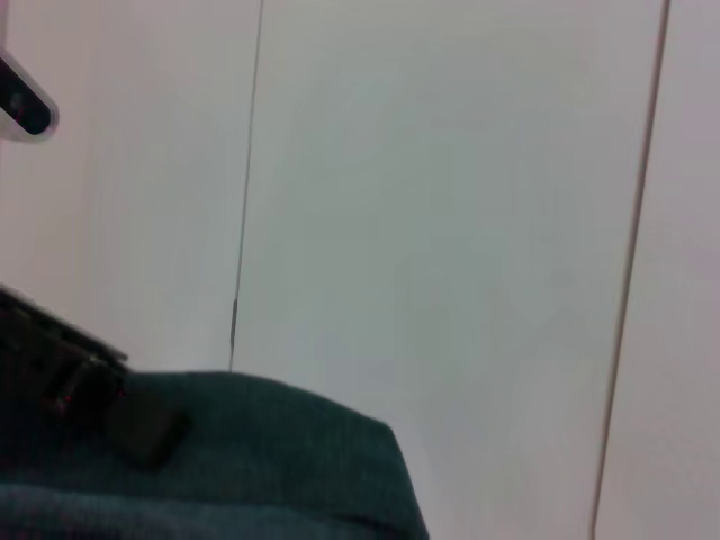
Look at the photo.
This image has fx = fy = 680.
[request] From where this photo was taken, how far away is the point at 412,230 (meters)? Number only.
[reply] 0.474
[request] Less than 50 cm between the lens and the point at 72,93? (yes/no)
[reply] No.
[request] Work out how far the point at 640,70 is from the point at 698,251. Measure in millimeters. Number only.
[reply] 101
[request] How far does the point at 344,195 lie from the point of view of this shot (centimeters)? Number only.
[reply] 52.0
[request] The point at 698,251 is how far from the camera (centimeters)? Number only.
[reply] 34.9
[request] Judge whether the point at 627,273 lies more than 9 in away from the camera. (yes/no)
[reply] Yes.
